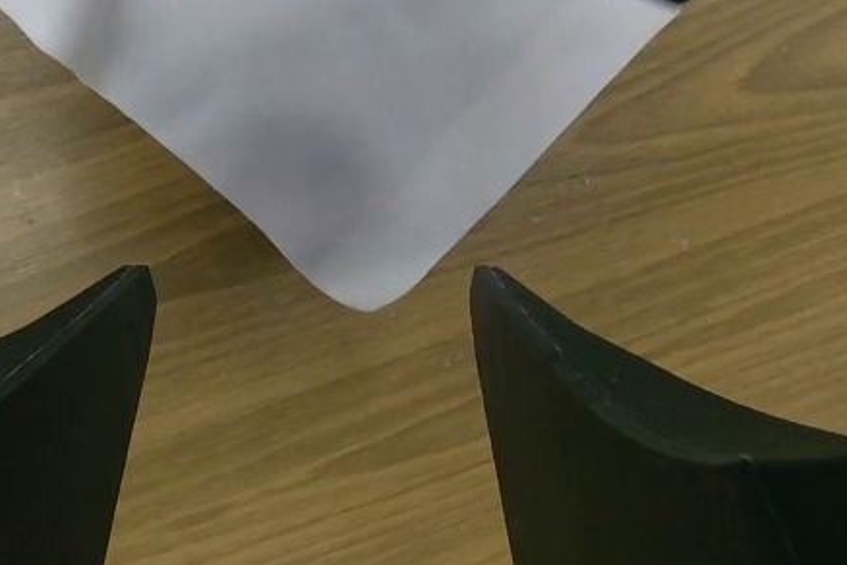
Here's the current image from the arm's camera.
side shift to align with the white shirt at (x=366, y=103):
Right by 1.2 centimeters
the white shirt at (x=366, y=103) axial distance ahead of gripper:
4.7 centimeters
